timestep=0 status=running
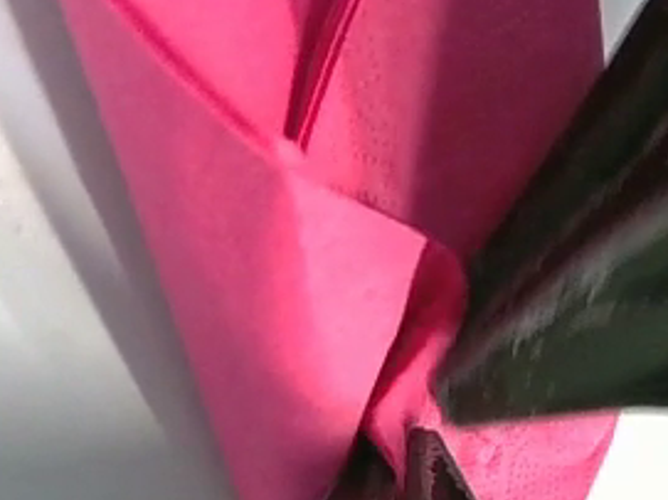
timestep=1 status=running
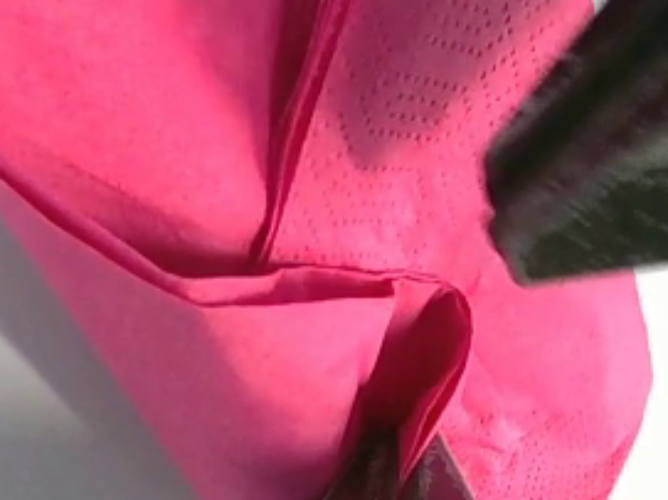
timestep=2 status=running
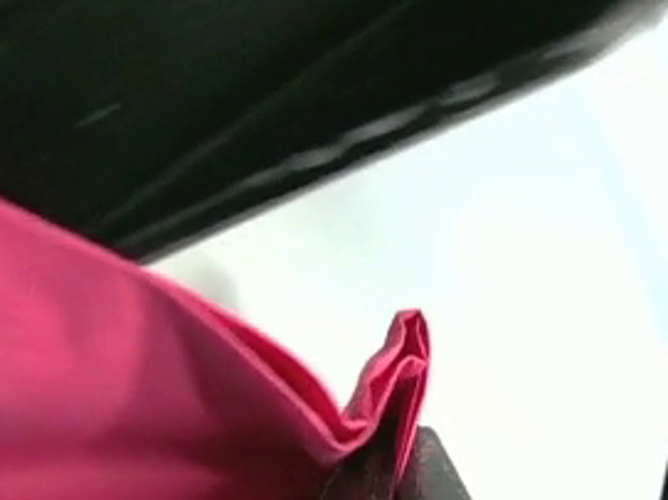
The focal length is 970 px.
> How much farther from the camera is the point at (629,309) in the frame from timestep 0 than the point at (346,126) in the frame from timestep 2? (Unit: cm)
4.5
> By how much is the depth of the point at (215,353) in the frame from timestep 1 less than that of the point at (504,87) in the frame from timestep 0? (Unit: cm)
3.5
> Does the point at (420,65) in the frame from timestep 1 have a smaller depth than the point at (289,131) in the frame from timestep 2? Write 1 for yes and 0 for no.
0
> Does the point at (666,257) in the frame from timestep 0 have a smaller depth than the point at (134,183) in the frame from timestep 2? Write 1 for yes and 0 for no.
0
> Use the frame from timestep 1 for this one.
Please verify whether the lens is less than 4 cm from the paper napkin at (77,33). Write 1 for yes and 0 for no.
0
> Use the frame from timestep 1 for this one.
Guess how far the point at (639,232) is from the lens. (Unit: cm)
9.5
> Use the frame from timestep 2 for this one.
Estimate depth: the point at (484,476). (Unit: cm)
21.9
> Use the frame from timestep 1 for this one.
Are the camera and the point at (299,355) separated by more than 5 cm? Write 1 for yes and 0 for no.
1
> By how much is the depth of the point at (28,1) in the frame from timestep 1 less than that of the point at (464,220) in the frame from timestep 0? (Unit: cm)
5.5
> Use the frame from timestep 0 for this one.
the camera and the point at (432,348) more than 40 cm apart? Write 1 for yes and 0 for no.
0
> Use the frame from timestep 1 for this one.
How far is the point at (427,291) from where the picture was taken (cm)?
13.5
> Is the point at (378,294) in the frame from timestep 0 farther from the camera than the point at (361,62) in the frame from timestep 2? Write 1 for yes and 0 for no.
1
